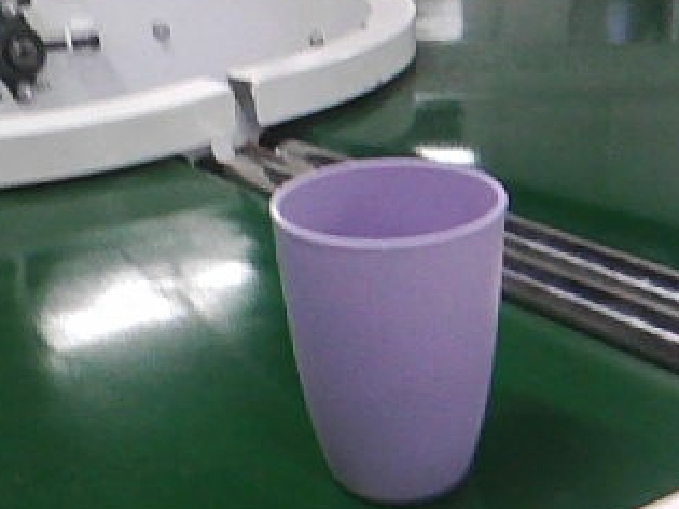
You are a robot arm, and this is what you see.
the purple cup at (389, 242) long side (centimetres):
12.1
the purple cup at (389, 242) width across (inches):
2.7
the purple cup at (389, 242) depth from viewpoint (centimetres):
31.4
